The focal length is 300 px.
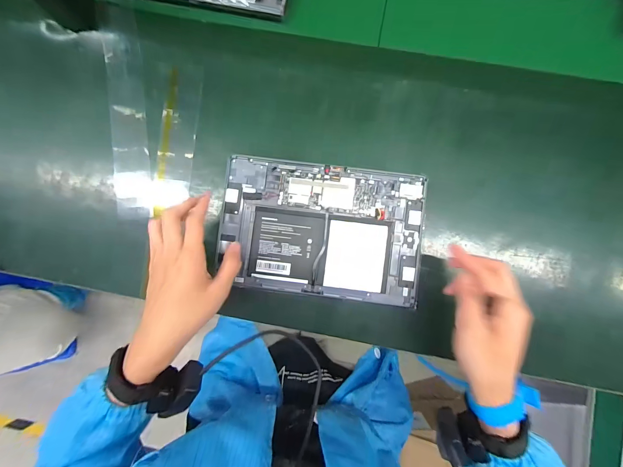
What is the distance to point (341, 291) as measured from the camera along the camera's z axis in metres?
0.381

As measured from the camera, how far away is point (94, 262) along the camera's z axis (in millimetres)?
429

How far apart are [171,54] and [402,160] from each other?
1.150 feet

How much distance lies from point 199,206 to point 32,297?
0.687 metres

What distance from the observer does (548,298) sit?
383 millimetres

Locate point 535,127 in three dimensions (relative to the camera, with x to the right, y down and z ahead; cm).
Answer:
(29.2, -13.8, 39.1)

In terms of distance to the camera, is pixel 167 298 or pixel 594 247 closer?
pixel 167 298

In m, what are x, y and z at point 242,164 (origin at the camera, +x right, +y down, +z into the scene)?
(-0.090, -0.089, 0.389)

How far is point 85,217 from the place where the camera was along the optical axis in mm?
419

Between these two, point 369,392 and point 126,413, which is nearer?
point 126,413

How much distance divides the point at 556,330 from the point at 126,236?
22.94 inches

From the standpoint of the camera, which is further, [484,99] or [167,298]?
[484,99]

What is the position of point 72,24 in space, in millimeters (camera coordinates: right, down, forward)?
(-323, -283, 406)

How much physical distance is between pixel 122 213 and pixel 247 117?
217 millimetres

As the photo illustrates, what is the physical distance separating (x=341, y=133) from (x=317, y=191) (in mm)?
91

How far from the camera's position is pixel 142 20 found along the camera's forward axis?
1.344 ft

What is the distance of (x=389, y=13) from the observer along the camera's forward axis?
54.8 centimetres

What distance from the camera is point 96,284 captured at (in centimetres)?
43.3

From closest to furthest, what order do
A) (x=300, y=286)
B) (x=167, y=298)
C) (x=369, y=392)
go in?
(x=167, y=298) → (x=300, y=286) → (x=369, y=392)

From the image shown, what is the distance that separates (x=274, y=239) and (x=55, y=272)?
1.056 feet

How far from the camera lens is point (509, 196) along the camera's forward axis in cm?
38.9

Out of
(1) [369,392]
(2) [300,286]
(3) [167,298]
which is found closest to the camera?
(3) [167,298]

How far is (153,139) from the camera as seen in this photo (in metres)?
0.416
